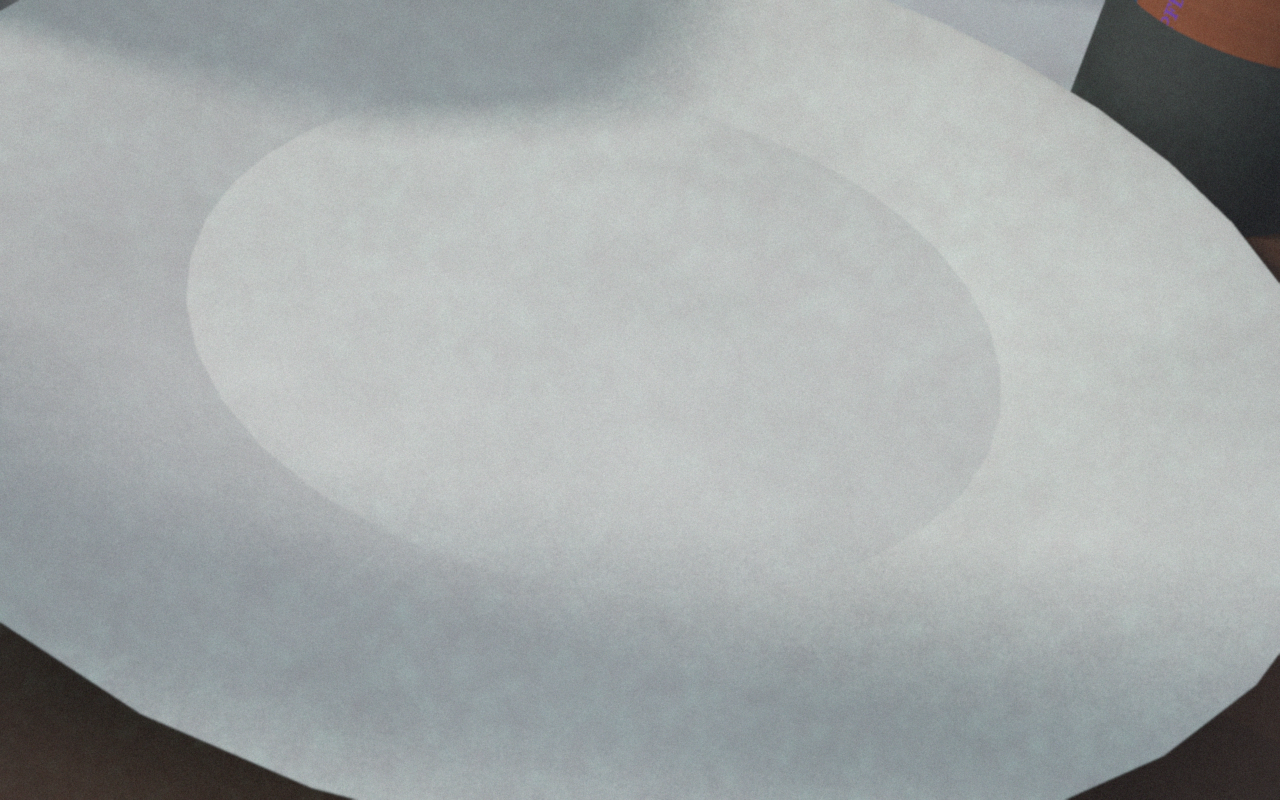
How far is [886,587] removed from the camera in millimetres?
233

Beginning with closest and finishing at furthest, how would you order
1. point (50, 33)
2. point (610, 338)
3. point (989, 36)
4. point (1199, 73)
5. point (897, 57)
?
point (610, 338) → point (50, 33) → point (1199, 73) → point (897, 57) → point (989, 36)

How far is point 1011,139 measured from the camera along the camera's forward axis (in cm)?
33.2

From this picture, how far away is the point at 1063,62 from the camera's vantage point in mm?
398

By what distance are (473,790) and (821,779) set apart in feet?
0.140

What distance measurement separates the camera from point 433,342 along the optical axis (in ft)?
0.865

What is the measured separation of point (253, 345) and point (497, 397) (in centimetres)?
4.1

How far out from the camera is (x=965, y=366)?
0.930ft

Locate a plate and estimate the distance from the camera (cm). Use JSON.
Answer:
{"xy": [623, 400], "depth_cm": 26.0}

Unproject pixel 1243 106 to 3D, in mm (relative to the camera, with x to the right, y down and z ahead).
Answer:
(125, -61, 325)

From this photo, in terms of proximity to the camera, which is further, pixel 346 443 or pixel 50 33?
pixel 50 33

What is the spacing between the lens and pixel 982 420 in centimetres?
27.2

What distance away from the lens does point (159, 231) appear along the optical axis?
0.890 feet

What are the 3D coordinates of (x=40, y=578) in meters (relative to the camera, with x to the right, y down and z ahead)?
(-0.074, 0.022, 0.194)

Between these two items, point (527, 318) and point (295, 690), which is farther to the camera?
point (527, 318)

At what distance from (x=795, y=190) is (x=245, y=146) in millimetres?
109

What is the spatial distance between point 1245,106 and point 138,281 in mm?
222

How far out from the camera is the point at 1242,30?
0.316m
